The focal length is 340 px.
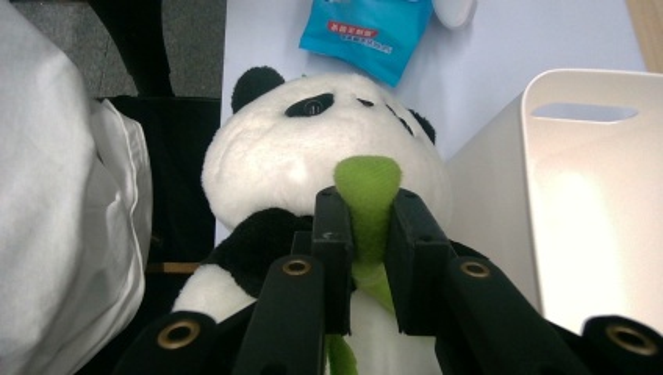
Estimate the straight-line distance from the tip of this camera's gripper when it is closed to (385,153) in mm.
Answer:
37

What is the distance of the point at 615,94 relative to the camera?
24.2cm

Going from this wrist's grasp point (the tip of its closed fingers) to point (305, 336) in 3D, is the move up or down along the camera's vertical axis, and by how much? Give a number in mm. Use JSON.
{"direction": "down", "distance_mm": 16}

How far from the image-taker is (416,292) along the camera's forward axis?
0.249 ft

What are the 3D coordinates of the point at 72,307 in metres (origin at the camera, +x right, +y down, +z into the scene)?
(-0.238, 0.110, 0.310)

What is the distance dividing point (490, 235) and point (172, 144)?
352mm

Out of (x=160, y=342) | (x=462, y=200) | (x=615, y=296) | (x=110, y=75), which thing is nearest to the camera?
(x=160, y=342)

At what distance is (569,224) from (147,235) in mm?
444

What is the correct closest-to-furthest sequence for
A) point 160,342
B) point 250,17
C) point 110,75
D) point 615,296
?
1. point 160,342
2. point 615,296
3. point 250,17
4. point 110,75

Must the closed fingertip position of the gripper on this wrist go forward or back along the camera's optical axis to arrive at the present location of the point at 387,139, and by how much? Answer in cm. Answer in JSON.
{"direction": "forward", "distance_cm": 3.3}

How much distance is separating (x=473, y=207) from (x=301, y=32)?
266mm

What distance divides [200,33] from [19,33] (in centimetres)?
95.4

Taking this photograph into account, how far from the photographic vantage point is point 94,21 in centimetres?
111.7

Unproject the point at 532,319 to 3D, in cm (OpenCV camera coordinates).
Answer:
(3.3, 2.2, 5.5)

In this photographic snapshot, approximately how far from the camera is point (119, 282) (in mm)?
340

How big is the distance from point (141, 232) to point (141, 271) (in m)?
0.04

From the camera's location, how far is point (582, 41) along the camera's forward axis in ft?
1.36

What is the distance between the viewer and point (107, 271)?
0.33 meters

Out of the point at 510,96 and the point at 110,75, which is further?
the point at 110,75

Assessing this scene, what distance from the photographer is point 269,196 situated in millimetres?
140

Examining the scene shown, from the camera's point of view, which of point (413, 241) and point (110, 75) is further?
point (110, 75)

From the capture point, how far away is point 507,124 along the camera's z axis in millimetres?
227

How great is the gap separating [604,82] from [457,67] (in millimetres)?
177

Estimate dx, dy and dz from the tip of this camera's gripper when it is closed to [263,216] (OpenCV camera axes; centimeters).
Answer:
(-3.5, 0.5, 1.9)

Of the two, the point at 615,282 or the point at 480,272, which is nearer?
the point at 480,272

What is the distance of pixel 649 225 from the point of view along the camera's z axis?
319mm

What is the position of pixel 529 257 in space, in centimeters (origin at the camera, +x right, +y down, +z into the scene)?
(11.4, 4.0, 19.5)
